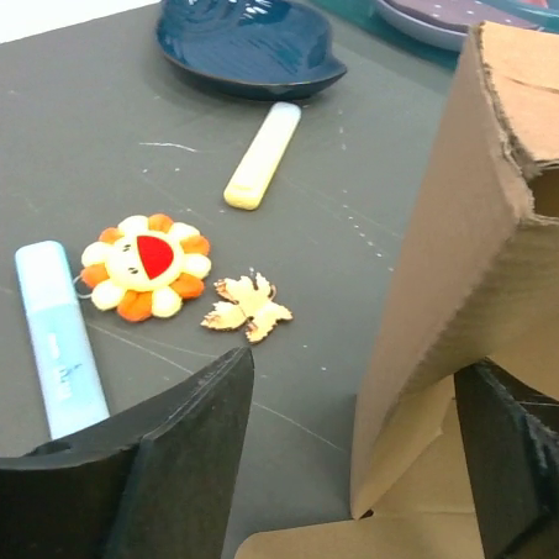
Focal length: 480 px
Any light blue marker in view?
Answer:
Yes.
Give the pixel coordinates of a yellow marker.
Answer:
x=262, y=153
